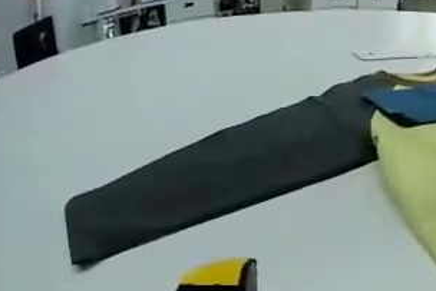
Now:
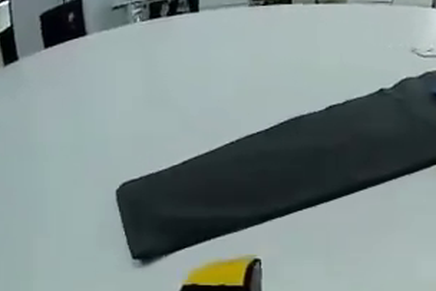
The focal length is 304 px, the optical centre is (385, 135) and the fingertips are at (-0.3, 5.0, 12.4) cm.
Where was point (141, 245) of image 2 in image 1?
[82, 252]
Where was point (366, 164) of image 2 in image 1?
[282, 170]
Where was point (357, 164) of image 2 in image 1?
[273, 171]
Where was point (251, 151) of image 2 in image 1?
[181, 163]
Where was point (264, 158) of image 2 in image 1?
[192, 168]
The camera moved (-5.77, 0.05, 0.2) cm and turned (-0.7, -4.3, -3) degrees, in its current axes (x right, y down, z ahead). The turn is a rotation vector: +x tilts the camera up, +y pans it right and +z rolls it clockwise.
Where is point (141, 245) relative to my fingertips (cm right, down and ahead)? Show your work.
Match in image 1: (82, 252)
Lens distortion: too large to triangulate
Depth ≈ 14.4 cm
Right of the camera ≈ -16.4 cm
Down from the camera ≈ 7.4 cm
Offset = (right, down, depth) - fingertips = (-16.4, 7.4, 14.4) - (-0.3, 5.0, 12.4) = (-16.1, 2.4, 2.0) cm
Would the fingertips close on that exact spot? no
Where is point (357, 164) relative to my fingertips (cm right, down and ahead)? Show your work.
Match in image 1: (273, 171)
Lens distortion: too large to triangulate
Depth ≈ 25.3 cm
Right of the camera = (x - centre x) * depth / focal length = (357 - 385) * 25.3 / 304 = -2.3 cm
Down from the camera = (y - centre y) * depth / focal length = (164 - 135) * 25.3 / 304 = 2.4 cm
Offset = (right, down, depth) - fingertips = (-2.3, 2.4, 25.3) - (-0.3, 5.0, 12.4) = (-2.0, -2.6, 12.9) cm
Would the fingertips close on that exact spot? no
